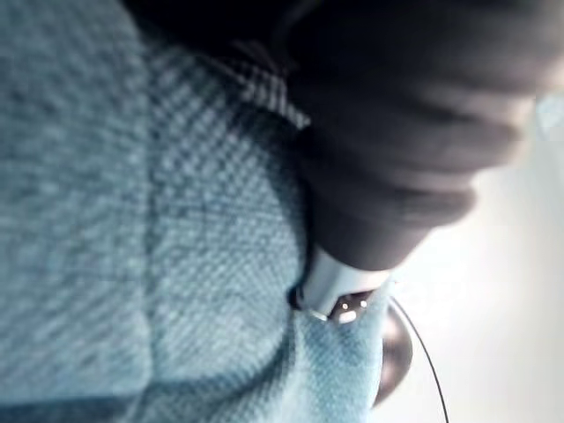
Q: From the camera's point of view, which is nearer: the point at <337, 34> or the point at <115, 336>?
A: It looks like the point at <337, 34> is nearer.
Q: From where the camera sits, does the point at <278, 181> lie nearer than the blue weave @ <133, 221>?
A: no
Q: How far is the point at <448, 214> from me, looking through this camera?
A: Approximately 6.2 cm.
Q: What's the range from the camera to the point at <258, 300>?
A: It's roughly 7.2 cm from the lens.
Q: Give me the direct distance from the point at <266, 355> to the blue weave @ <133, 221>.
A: It comes to 5.1 cm.
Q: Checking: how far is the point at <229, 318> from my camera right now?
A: Around 6.5 cm.
